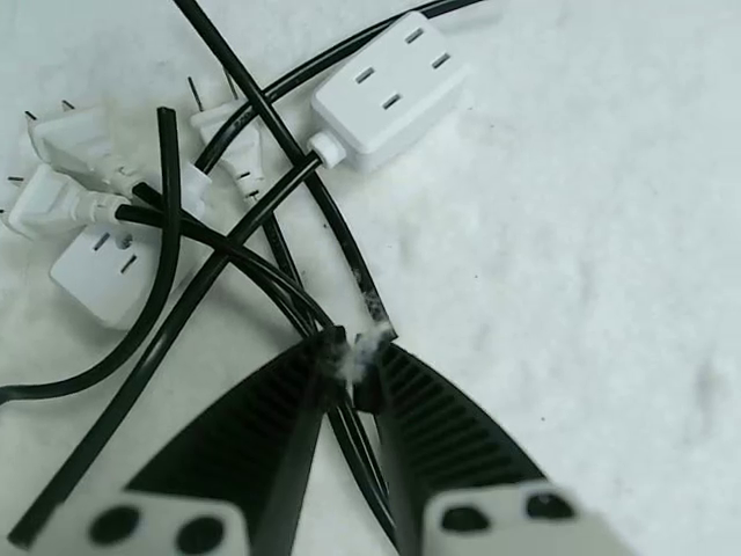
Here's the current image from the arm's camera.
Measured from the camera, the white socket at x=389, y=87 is 165 mm away.
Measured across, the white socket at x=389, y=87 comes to 46 mm.
